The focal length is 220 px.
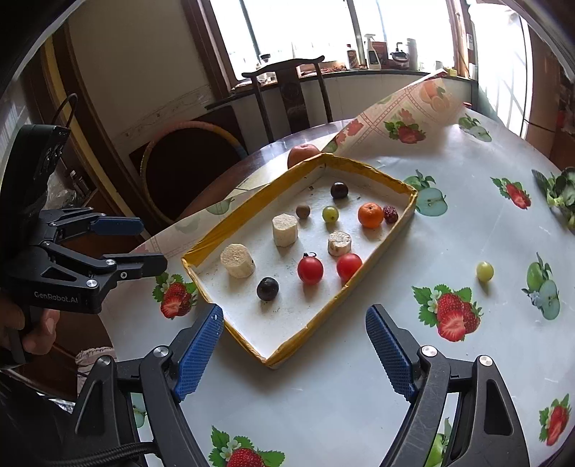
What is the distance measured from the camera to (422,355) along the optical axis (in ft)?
0.22

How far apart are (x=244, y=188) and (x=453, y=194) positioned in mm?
439

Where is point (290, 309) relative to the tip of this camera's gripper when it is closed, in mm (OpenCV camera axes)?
(-4, 33, 112)

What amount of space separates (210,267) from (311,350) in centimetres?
18.7

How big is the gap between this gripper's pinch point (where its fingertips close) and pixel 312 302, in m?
0.12

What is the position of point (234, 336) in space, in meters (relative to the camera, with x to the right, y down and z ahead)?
(-0.056, 0.085, 0.195)

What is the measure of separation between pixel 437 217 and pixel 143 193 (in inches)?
67.59

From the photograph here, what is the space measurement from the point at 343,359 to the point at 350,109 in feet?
4.55

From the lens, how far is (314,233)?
0.31 m

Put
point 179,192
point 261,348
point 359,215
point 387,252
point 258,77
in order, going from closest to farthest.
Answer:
point 261,348 < point 387,252 < point 359,215 < point 258,77 < point 179,192

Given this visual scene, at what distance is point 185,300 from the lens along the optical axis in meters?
0.29

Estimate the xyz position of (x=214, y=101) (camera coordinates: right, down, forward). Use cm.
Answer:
(-46.4, -85.5, 103.2)

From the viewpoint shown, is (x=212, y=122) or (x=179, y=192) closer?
(x=212, y=122)

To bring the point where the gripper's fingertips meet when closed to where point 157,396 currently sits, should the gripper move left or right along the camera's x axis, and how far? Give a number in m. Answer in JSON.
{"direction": "left", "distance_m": 0.044}

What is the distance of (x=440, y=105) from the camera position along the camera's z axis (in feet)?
1.15

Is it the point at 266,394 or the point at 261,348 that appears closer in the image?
the point at 266,394

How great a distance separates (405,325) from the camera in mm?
201

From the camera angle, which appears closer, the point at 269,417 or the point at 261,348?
the point at 269,417

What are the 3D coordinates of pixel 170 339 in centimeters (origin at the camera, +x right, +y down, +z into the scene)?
(-16.9, 12.6, 25.1)

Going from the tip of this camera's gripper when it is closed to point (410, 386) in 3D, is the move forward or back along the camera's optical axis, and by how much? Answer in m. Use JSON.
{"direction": "back", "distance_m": 0.070}

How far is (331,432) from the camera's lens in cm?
14.5

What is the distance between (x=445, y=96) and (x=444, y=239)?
0.39m

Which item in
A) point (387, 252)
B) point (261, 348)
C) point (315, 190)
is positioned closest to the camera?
point (261, 348)

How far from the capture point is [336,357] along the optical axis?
196 millimetres

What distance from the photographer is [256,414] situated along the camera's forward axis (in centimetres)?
16.9

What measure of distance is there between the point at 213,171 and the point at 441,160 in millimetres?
1339

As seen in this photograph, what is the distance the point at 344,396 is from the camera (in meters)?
0.17
